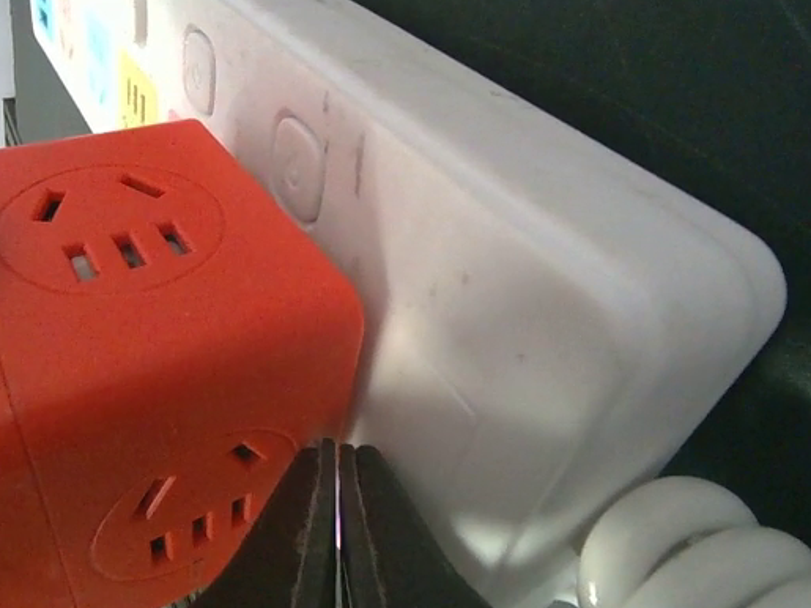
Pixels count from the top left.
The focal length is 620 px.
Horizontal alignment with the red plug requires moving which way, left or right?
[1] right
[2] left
2

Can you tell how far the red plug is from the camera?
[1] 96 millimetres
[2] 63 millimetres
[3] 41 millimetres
2

